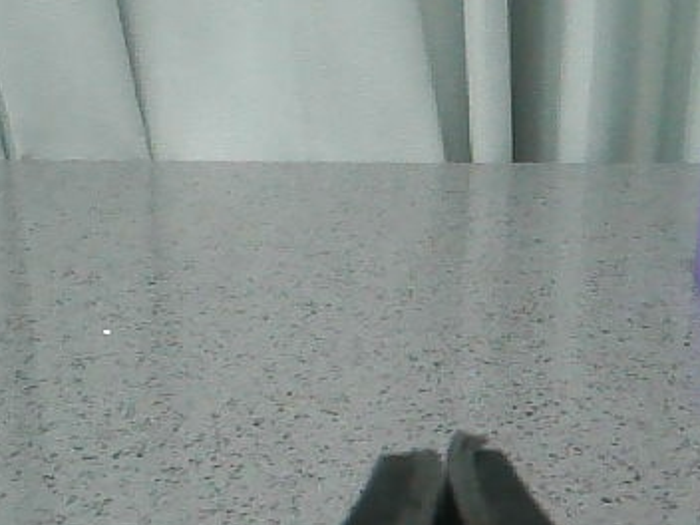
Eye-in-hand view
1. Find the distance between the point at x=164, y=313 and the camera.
The camera is 423 mm from the point at x=164, y=313.
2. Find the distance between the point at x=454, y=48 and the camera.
The camera is 636 mm from the point at x=454, y=48.
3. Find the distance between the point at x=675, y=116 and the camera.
The camera is 649 mm from the point at x=675, y=116.
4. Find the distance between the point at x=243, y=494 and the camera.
The camera is 290 mm from the point at x=243, y=494.
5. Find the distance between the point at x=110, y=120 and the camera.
The camera is 661 mm from the point at x=110, y=120.
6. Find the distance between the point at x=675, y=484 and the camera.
The camera is 281 mm from the point at x=675, y=484.
